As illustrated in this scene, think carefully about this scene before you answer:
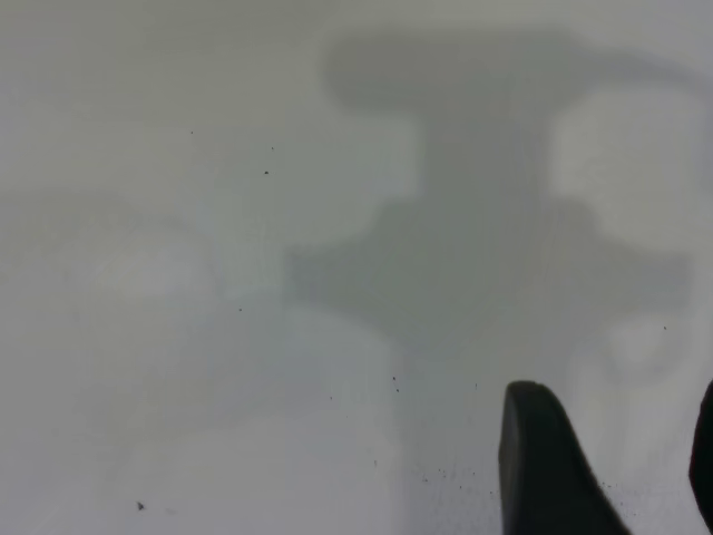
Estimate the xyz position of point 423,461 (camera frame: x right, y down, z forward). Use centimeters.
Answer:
(2.6, 8.0, 29.3)

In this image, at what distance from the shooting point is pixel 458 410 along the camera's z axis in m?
0.29

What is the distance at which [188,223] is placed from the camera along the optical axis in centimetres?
28.2

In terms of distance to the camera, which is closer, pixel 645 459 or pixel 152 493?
pixel 645 459

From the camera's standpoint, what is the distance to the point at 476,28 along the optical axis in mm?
253

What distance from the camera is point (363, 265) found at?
0.28 metres

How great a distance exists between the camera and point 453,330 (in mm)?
279

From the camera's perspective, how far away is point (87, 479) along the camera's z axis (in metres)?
0.32

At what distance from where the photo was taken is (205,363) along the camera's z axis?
0.969ft

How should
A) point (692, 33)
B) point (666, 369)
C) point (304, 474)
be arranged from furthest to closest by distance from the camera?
point (304, 474) → point (666, 369) → point (692, 33)

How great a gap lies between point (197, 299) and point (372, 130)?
102 mm

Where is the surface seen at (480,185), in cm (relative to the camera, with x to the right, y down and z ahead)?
(4.5, -3.5, 26.5)

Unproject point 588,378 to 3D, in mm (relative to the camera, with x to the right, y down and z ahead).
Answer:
(90, 41, 276)

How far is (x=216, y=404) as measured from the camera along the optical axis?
299mm

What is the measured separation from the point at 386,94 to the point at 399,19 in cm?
2.7

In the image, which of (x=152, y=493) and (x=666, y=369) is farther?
(x=152, y=493)

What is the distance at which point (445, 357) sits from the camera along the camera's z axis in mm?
282

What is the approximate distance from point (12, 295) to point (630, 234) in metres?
0.26

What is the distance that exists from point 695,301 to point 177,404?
0.713 ft

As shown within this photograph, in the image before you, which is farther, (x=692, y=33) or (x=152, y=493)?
(x=152, y=493)

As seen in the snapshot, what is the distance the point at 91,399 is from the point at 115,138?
0.380 feet

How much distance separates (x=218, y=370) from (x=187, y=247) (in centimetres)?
5.5

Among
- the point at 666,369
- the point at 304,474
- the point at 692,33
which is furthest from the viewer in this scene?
the point at 304,474
